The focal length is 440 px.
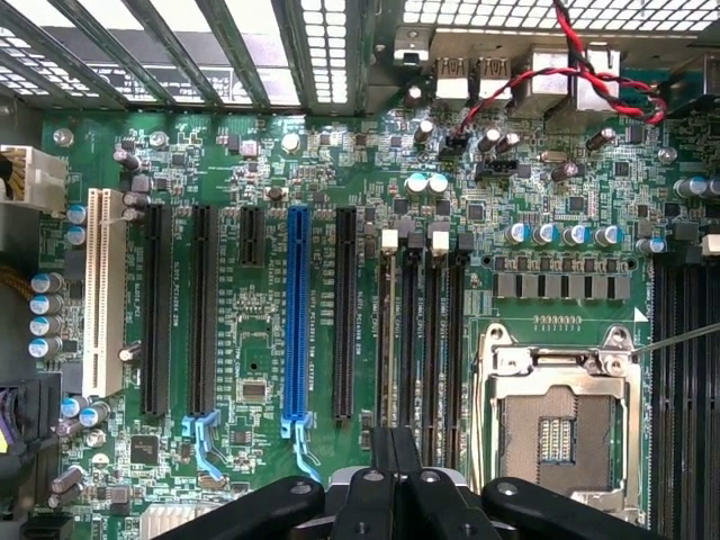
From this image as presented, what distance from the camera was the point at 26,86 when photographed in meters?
0.176

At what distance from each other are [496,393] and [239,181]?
0.489 feet

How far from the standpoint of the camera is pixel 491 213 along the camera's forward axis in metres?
0.201

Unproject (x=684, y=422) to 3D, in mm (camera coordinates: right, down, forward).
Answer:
(148, 67, 199)

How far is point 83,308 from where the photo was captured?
0.196m

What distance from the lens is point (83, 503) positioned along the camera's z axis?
195 mm

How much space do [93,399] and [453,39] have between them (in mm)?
214

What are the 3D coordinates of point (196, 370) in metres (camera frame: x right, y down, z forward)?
(-0.071, 0.042, 0.193)

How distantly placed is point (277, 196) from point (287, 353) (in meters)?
0.070

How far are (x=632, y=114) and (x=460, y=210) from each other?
0.333ft

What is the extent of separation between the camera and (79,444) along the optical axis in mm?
196

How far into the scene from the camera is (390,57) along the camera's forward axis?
0.183 m

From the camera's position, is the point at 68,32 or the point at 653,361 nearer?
the point at 68,32

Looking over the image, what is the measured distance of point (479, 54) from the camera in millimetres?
181

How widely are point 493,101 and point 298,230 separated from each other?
0.101 m

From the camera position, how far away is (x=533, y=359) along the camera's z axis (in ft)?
0.650

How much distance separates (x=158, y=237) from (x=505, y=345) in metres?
0.161

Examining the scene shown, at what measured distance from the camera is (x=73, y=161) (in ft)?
0.646

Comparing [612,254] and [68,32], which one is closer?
[68,32]

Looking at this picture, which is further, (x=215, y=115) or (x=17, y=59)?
(x=215, y=115)

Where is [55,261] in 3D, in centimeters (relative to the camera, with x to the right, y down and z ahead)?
(-13.6, -0.6, 19.6)
